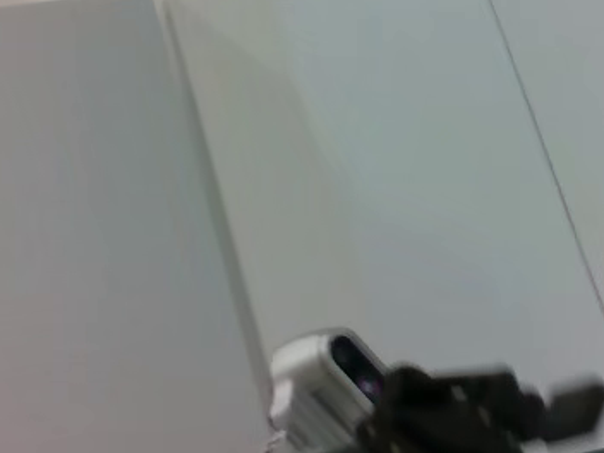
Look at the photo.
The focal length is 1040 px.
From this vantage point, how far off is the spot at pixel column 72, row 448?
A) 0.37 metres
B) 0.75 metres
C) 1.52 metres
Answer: C
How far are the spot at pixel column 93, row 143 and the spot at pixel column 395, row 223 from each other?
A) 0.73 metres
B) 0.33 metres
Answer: A
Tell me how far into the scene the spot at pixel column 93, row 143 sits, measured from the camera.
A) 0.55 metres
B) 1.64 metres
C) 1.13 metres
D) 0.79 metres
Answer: B
